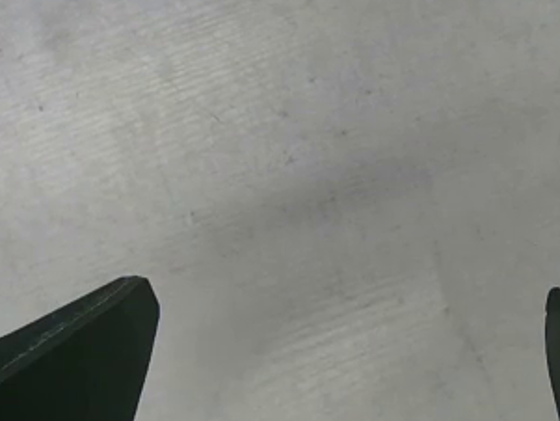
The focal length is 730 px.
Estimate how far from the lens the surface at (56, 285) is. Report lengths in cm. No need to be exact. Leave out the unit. 31
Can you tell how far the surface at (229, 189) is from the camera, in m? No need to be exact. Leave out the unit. 0.30
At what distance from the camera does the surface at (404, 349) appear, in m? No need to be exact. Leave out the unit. 0.31
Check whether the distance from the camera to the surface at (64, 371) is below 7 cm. No
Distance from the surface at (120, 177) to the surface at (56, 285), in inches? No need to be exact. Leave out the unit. 2
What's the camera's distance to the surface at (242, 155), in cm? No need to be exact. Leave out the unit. 30
